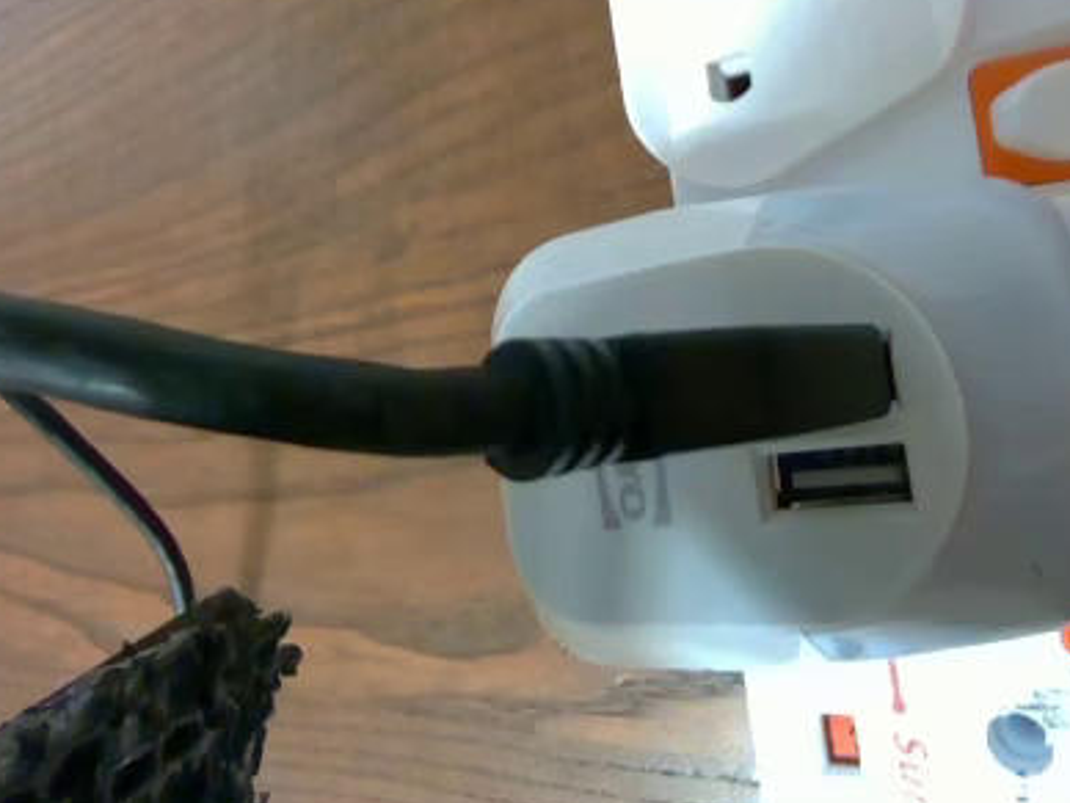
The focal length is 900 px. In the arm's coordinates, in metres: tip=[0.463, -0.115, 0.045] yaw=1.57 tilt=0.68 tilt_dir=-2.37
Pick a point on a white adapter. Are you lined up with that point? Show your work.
White adapter: at (916, 531)
Spot straight below the gripper: (656, 647)
Gap right in the image: about 0.029 m
Gap up in the image: about 0.015 m
Image right, in the arm's axes = (cos(yaw), sin(yaw)) = (cos(1.57), sin(1.57)) = (0.001, 1.000)
Image up, in the arm's axes = (-sin(yaw), cos(yaw)) = (-1.000, 0.001)
Move = gap right * image right + gap up * image up = 0.029 * (0.001, 1.000) + 0.015 * (-1.000, 0.001) = (-0.015, 0.029) m
Goal = tip + move = (0.463, -0.115) + (-0.015, 0.029) = (0.448, -0.086) m
Distance to move = sqrt((-0.015)^2 + 0.029^2) = 0.033 m
Lined up (within 0.02 m)? 0.033 >= 0.02, so no
